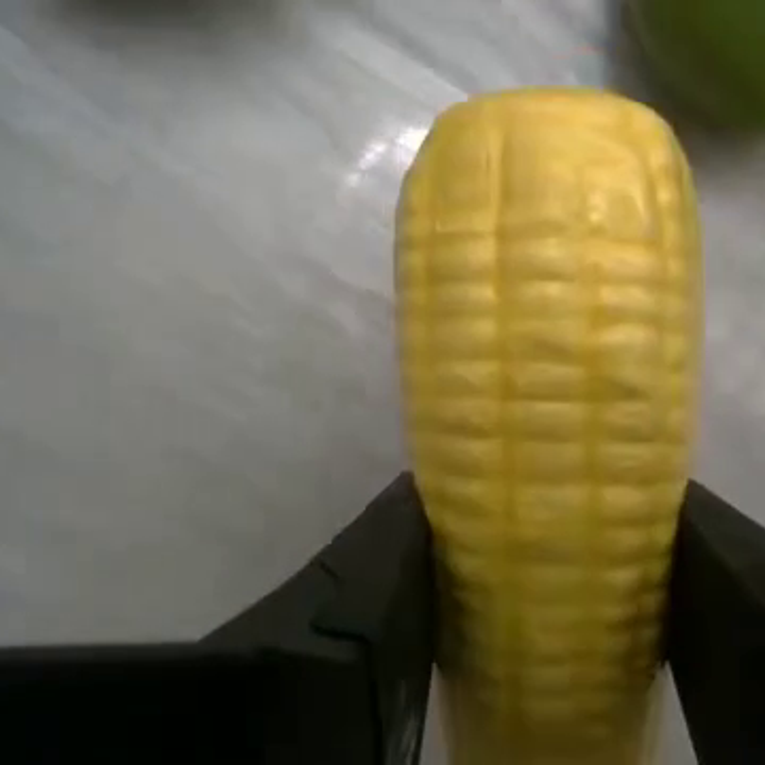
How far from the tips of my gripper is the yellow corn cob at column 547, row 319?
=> Roughly 0.041 m.
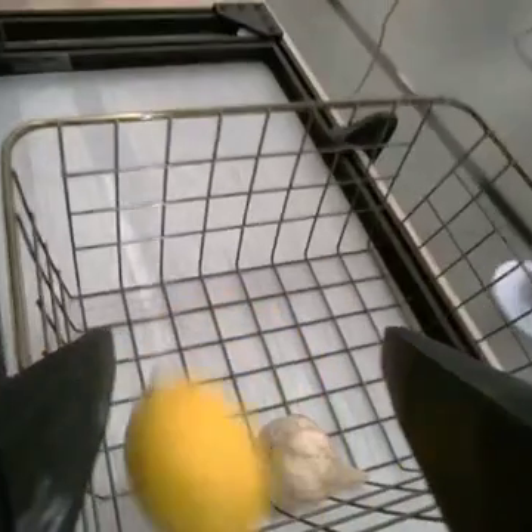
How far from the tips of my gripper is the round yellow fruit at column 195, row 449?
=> Roughly 0.080 m.
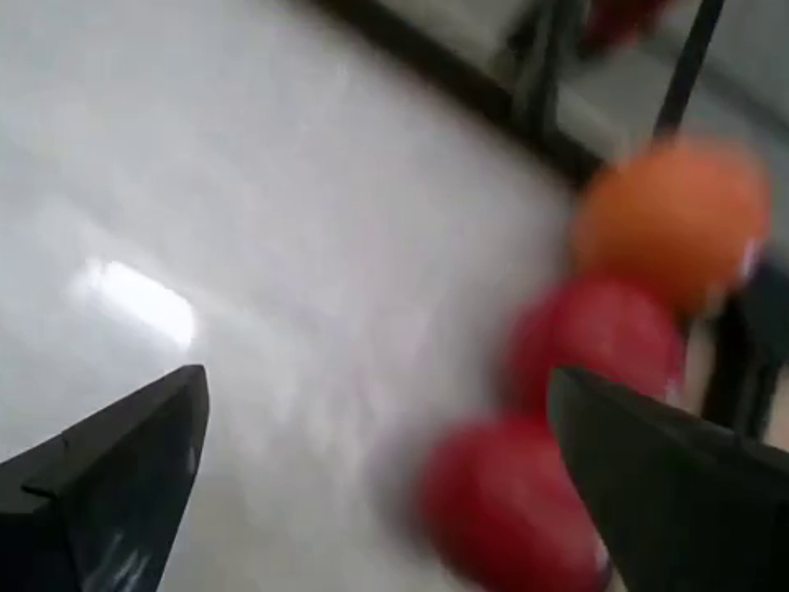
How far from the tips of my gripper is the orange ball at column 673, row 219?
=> Roughly 0.189 m.
